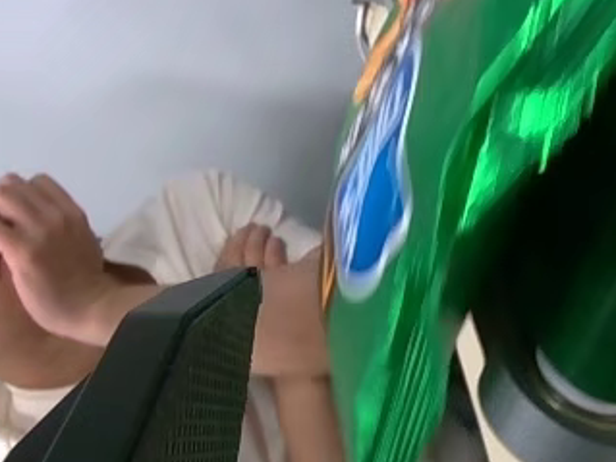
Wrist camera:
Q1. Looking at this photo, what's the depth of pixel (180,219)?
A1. 0.796 m

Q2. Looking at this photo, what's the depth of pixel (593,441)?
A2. 0.127 m

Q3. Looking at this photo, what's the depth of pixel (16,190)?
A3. 0.600 m

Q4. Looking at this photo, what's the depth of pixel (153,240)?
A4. 0.765 m

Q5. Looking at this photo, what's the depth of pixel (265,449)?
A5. 0.680 m

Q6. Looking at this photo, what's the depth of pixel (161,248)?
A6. 0.761 m

